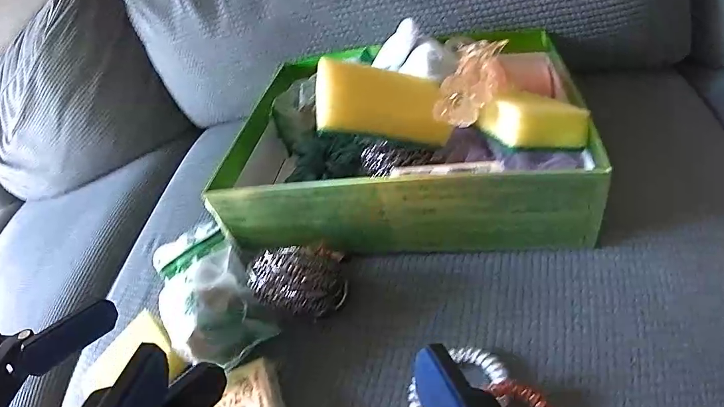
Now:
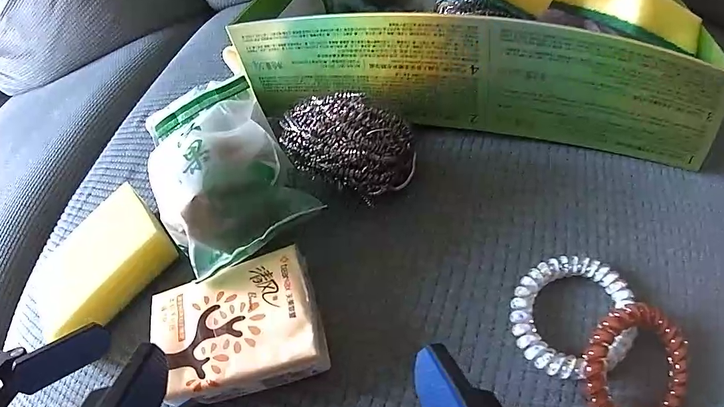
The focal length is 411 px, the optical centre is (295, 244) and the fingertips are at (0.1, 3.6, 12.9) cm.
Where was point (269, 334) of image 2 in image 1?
out of view
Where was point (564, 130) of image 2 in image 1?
[467, 241]
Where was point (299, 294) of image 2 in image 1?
[265, 391]
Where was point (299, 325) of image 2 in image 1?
out of view
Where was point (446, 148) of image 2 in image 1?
[373, 269]
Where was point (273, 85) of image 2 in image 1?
[243, 231]
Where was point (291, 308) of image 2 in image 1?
[261, 401]
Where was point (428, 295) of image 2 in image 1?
[354, 386]
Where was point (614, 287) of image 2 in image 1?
[491, 368]
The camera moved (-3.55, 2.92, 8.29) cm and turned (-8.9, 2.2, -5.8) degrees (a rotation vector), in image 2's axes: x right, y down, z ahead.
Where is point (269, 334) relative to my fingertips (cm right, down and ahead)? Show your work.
Match in image 1: out of view, so can't triangulate
Estimated depth ≈ 15.6 cm
Right of the camera = (x − centre x) × depth / focal length = (269 − 295) × 15.6 / 411 = -1.0 cm
Down from the camera = (y − centre y) × depth / focal length = (334 − 244) × 15.6 / 411 = 3.4 cm
From the fingertips = (right, down, depth) − fingertips = (-1.0, 3.4, 15.6) − (0.1, 3.6, 12.9) = (-1.1, -0.2, 2.7) cm
If I closed now, would that point be between the fingertips? no
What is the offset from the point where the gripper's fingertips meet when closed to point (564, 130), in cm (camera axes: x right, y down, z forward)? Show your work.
Match in image 1: (467, 241)
Lens distortion: too large to triangulate
Estimated depth ≈ 17.1 cm
Right of the camera ≈ 13.7 cm
Down from the camera ≈ -5.8 cm
From the fingertips = (right, down, depth) − fingertips = (13.7, -5.8, 17.1) − (0.1, 3.6, 12.9) = (13.6, -9.4, 4.2) cm
If I closed now, would that point be between the fingertips? no
